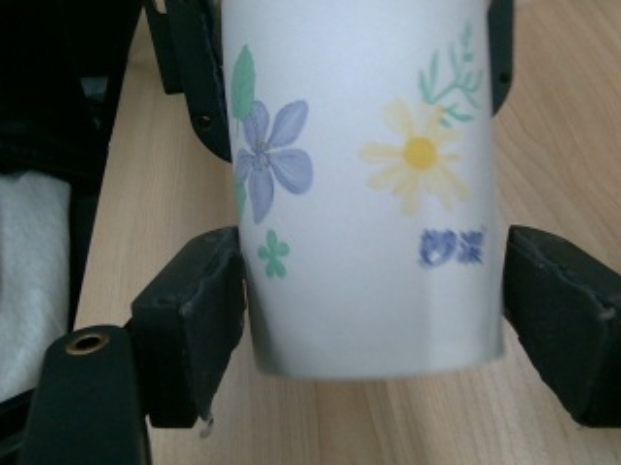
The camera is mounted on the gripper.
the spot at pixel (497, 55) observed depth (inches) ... 4
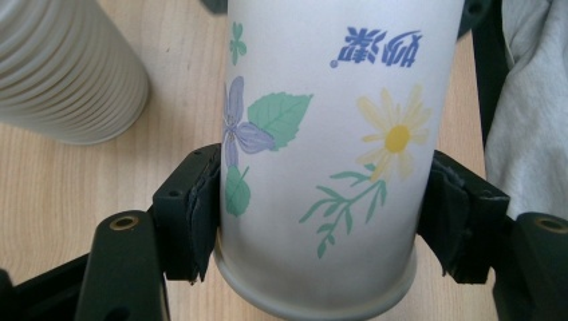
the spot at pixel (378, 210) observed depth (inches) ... 3
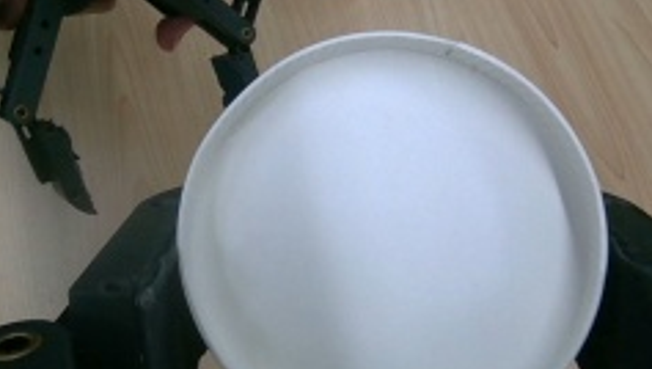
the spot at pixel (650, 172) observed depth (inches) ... 14
